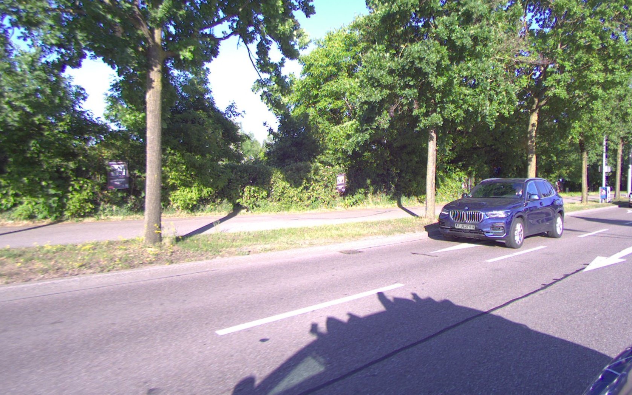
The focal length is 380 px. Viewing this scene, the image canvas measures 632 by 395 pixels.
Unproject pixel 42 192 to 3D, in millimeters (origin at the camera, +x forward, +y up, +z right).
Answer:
(10170, 131, -7449)

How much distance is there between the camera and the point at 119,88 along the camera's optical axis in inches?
401

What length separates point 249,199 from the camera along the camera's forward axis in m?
14.5

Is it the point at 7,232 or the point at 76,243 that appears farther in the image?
the point at 7,232

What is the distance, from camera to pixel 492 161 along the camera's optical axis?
32409mm

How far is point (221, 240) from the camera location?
917 cm

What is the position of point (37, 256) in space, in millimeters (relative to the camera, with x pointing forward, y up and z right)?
(6659, -998, -4914)

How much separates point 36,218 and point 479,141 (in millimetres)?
26477

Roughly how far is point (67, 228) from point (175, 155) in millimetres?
3954

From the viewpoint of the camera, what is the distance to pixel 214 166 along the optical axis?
14.3 meters

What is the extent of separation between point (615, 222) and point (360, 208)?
10.2 meters

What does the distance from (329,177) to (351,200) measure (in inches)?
60.9

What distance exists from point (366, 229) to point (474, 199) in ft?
10.5

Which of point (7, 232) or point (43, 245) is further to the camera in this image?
point (7, 232)

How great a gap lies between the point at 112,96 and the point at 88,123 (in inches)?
42.9

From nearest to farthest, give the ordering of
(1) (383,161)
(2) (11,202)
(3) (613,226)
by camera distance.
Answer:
1. (2) (11,202)
2. (3) (613,226)
3. (1) (383,161)

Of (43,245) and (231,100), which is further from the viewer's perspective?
(231,100)

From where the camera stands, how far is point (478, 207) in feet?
31.0

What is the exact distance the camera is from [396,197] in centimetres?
2078

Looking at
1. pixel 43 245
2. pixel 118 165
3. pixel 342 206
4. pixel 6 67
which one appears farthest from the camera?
pixel 342 206

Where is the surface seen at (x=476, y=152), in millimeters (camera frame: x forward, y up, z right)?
(32624, 3771, 13975)

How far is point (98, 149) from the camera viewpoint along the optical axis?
11.3 meters

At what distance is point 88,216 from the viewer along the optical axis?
1123 centimetres
